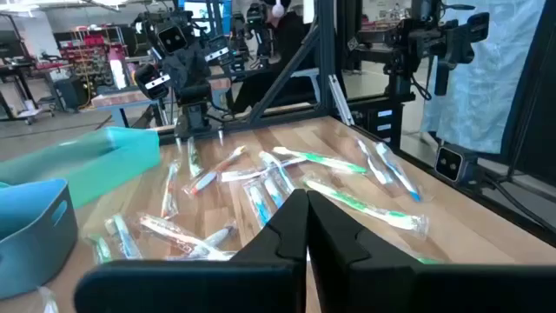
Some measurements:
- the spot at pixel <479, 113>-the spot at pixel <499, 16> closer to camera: spot at pixel <499, 16>
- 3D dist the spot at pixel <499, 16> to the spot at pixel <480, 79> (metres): 0.40
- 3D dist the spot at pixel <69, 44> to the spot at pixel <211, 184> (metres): 4.74
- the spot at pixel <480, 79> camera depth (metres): 1.96
